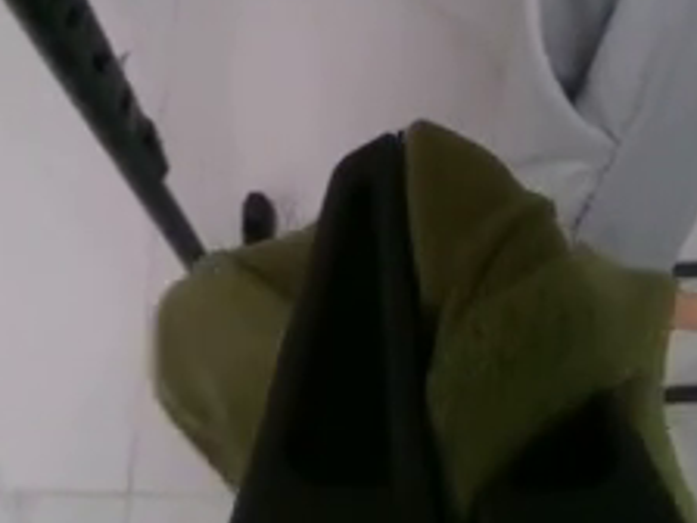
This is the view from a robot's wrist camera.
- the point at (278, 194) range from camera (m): 1.29
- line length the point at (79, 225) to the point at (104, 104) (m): 0.69
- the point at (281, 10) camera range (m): 1.40
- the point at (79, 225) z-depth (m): 1.30
